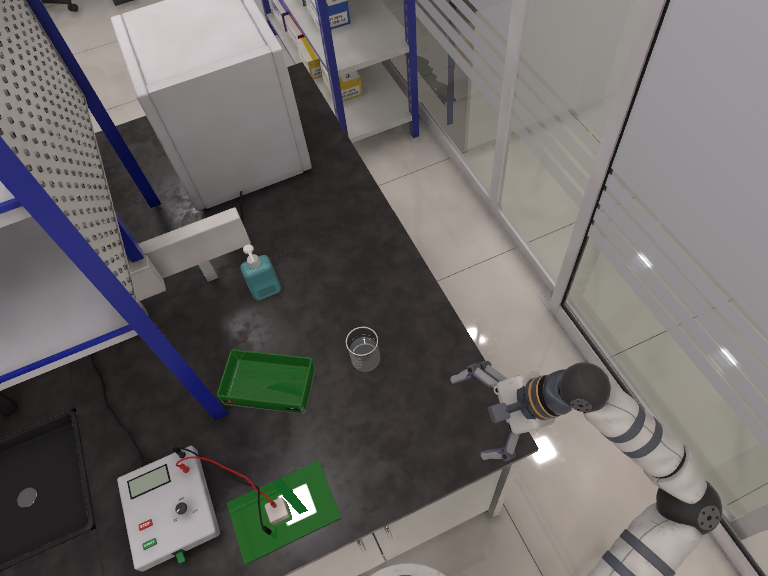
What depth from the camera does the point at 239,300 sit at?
1546 mm

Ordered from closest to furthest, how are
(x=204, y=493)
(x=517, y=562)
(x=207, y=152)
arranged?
(x=204, y=493), (x=207, y=152), (x=517, y=562)

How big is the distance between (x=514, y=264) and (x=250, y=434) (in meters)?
1.498

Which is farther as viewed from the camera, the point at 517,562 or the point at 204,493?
the point at 517,562

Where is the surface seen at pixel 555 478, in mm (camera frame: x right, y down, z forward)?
(585, 650, 2021)

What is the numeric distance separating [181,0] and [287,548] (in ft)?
4.531

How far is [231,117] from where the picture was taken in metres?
1.512

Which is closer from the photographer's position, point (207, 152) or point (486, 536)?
point (207, 152)

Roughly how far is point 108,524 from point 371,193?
105.3 centimetres

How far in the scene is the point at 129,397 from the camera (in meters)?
1.420

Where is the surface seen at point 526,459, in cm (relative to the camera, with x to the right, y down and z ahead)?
(49.6, 59.7, 206.2)

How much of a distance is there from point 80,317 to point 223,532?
1.758ft

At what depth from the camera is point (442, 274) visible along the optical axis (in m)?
2.500

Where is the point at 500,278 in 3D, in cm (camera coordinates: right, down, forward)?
(48.5, -4.0, 246.8)

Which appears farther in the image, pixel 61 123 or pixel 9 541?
pixel 9 541

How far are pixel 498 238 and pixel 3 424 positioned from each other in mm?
1905

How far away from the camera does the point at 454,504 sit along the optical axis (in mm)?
1603

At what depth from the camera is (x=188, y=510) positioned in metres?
1.226

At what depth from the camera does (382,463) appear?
129.1 cm

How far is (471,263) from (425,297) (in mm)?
1052

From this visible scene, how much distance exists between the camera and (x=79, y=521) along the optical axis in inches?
51.43

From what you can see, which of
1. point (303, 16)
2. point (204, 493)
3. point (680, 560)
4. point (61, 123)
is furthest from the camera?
point (303, 16)

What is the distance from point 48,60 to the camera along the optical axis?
119.2 cm
